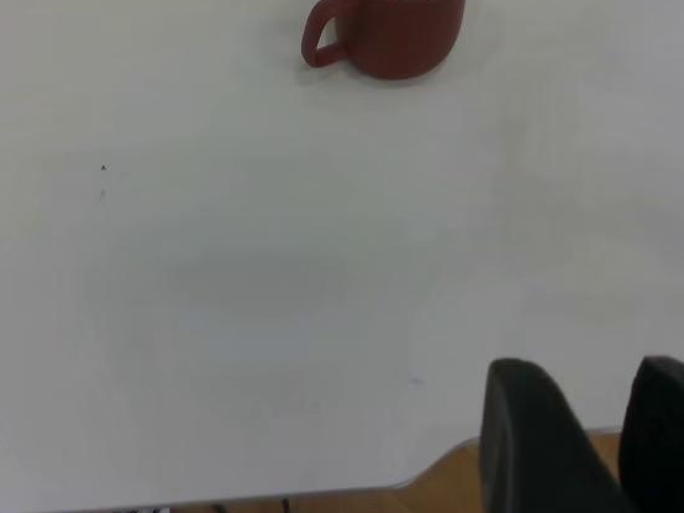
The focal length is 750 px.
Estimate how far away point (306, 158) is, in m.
0.552
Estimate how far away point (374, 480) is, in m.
0.453
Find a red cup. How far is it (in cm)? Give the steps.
Location: (401, 16)
Edges: (314, 7), (464, 7)
Size in pixels = 464 - 314 = 150 px
Actual size ≈ 10.8 cm
Distance = focal length · actual size / size in pixels = 750 · 10.8 / 150 = 54.0 cm
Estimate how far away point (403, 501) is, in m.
0.450
